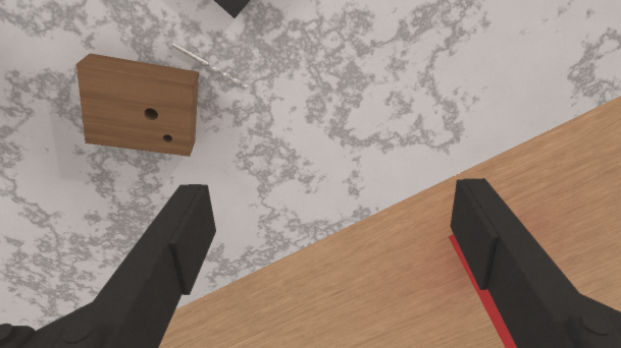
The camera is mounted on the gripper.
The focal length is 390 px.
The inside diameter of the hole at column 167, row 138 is 0.6cm.
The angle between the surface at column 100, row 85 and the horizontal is 0 deg.
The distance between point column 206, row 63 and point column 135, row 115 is 5.8cm.
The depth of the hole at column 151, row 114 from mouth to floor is 1.1cm.
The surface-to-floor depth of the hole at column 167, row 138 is 0.6cm.
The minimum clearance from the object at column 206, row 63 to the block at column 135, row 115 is 0.7cm.
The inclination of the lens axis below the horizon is 55 deg.
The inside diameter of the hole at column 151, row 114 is 0.9cm.
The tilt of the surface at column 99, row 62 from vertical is 1 deg.
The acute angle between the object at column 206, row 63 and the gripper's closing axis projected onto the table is 37 deg.
